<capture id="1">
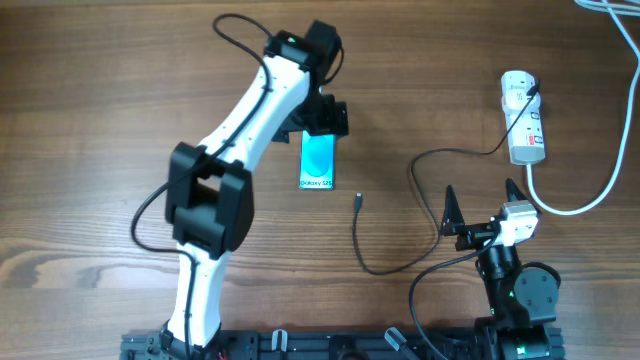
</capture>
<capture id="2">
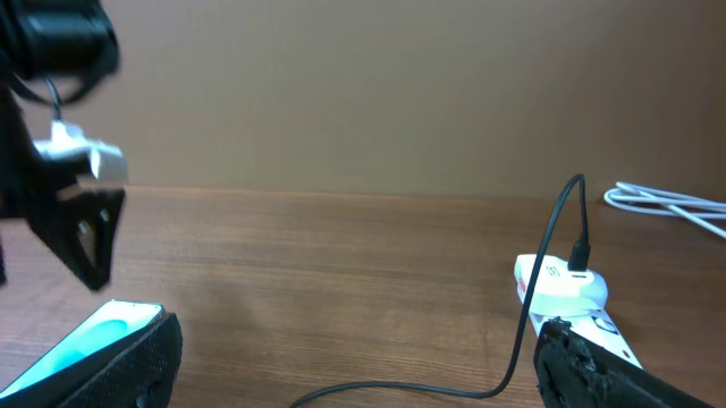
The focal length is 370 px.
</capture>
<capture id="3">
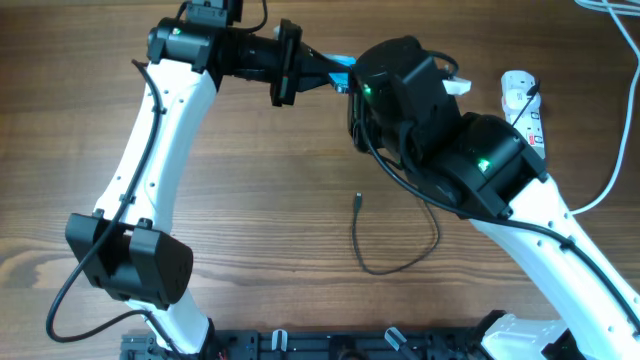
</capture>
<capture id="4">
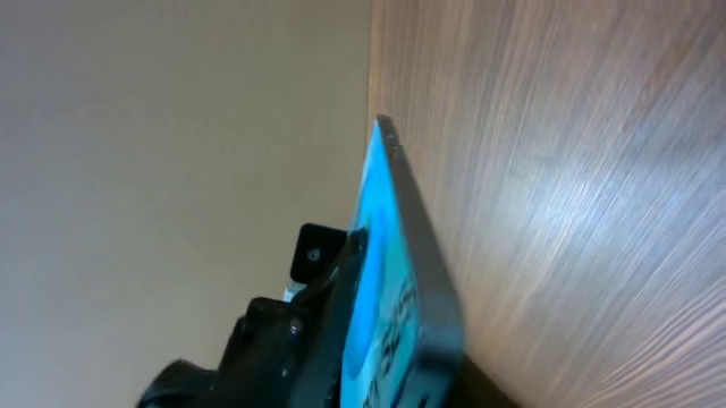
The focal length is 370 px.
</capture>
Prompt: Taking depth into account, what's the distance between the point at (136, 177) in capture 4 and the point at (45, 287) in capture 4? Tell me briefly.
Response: My estimate is 189 millimeters.

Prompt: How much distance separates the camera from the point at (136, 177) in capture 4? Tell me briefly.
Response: Roughly 476 millimeters.

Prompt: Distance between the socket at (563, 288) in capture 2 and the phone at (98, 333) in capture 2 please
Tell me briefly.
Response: Around 428 millimeters.

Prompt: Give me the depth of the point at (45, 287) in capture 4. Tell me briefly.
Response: I'd say 478 millimeters.

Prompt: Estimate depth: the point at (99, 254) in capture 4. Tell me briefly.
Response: Around 500 millimeters.

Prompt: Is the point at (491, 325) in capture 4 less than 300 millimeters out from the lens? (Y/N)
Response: N

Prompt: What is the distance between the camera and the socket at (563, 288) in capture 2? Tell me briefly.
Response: Close to 322 millimeters.

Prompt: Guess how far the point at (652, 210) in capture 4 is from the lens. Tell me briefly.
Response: Estimated at 356 millimeters.

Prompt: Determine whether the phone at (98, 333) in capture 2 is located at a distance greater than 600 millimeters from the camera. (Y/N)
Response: N

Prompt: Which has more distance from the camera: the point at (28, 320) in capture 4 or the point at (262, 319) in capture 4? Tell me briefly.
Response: The point at (28, 320) in capture 4, I'd say.

